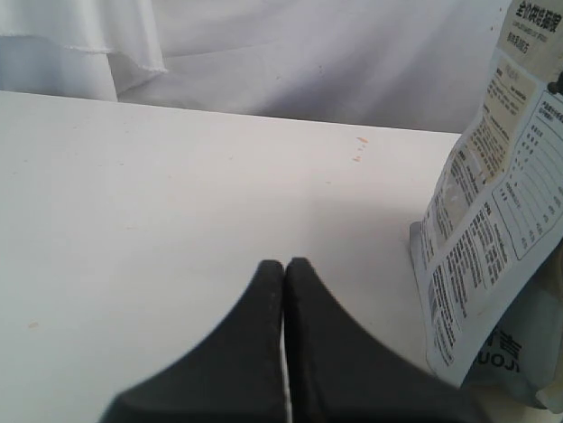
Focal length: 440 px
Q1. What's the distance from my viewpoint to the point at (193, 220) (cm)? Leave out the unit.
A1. 42.6

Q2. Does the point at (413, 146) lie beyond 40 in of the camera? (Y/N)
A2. N

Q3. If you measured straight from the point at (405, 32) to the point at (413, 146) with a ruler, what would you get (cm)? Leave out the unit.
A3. 19.8

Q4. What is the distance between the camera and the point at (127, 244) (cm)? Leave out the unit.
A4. 39.6

